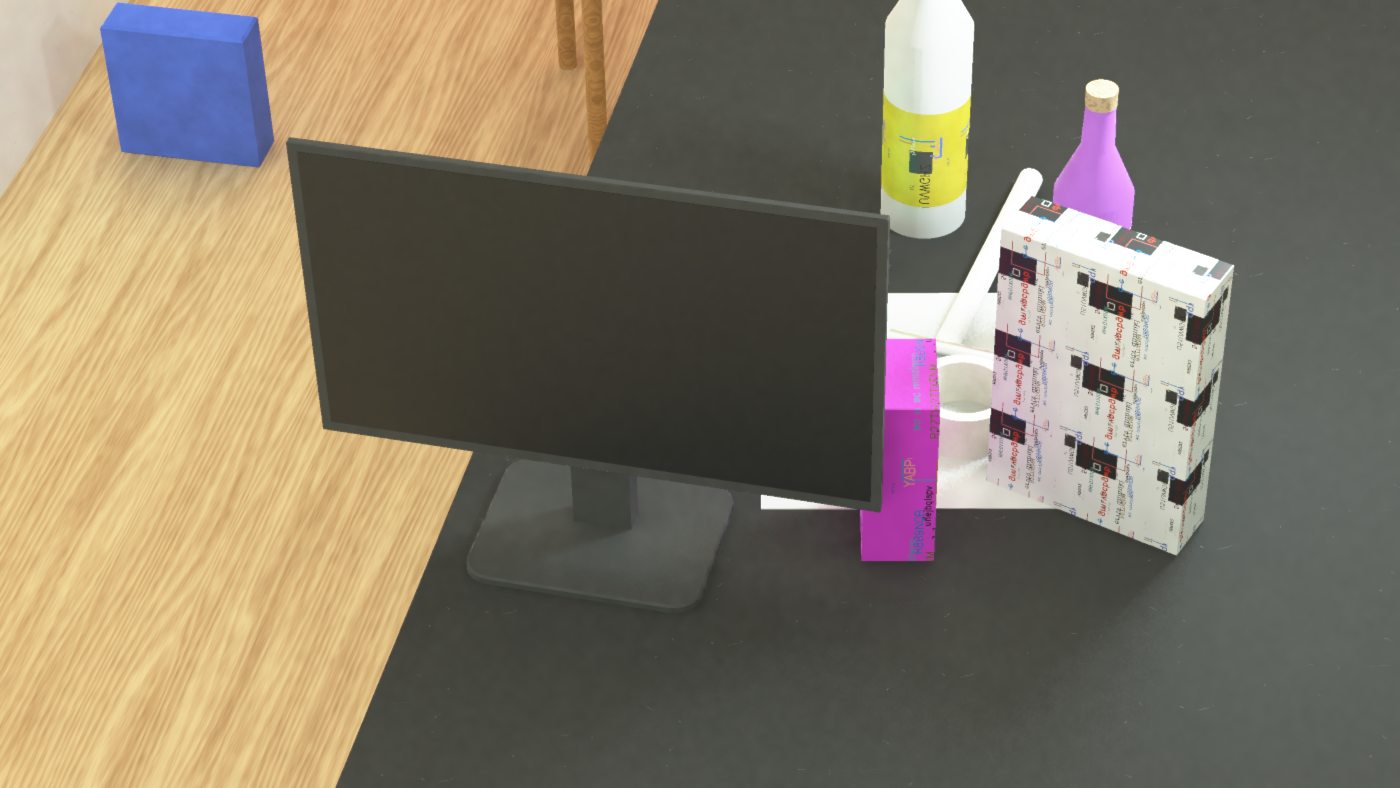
**Question:** Hey, which is nearer the camera, the monitor at <597, 354> or the point at <892, 283>?
**Answer:** monitor at <597, 354>

**Question:** Please tell me the depth of the box at <907, 457> as seen from the camera. (Unit: m) Just the number.
**Answer:** 2.7

**Question:** Please estimate how far the monitor at <597, 354> lies from the box at <907, 457>. (Unit: m) Just the number.
**Answer:** 0.3

**Question:** Any idea how far the point at <1022, 445> is from the point at <897, 418>? (Unit: m) Just the number.
**Answer:** 0.2

